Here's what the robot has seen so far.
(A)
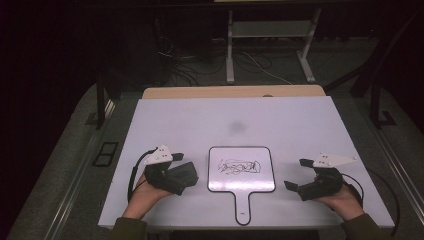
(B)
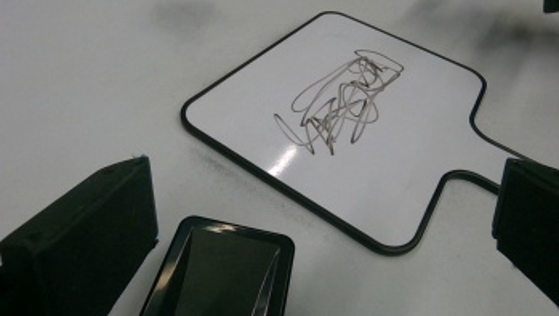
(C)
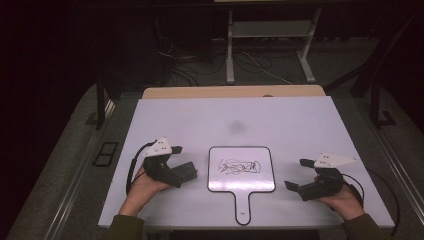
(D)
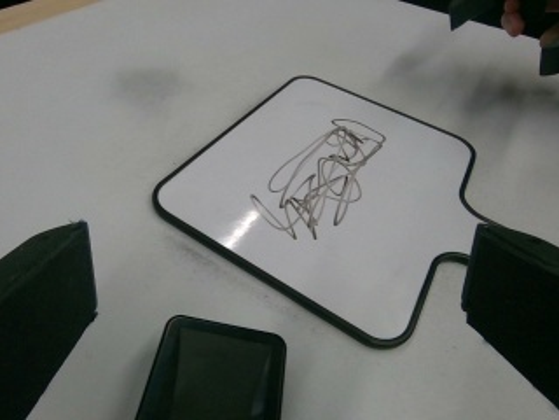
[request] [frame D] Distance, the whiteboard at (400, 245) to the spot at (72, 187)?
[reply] 199 millimeters
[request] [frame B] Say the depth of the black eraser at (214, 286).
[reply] 130 millimeters
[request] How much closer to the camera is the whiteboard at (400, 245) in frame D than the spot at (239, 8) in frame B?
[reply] 99 millimeters
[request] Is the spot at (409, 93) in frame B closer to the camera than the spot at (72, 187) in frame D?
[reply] no
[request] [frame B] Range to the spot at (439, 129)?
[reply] 237 millimeters
